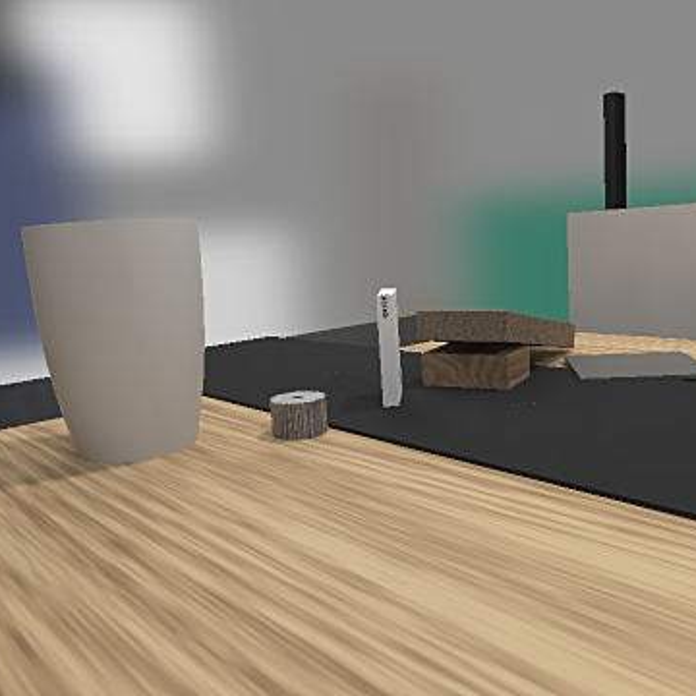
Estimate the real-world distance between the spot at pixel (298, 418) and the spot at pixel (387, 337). 8.8 cm
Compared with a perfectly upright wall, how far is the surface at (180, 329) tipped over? 5°
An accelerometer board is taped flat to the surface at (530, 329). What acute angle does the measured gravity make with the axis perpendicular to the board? 90°
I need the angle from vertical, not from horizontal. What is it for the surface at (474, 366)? 0°
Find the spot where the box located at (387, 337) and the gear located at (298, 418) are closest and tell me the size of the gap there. 4.9 cm
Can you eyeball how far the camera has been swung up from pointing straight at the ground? 81°
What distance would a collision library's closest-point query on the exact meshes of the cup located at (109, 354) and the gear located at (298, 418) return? 4.2 cm
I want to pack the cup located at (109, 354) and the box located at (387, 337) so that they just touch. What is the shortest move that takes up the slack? 11.2 cm
